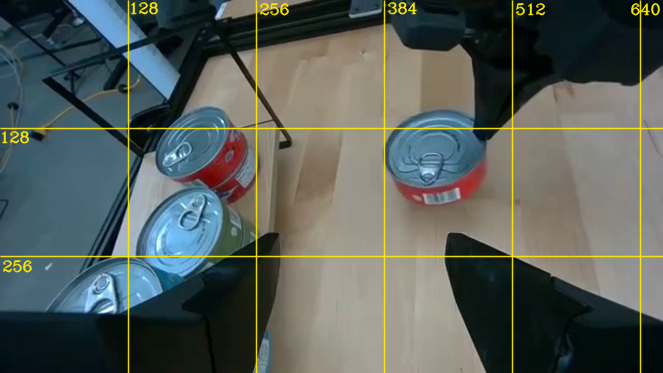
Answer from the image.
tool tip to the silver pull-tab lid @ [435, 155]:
19.0 cm
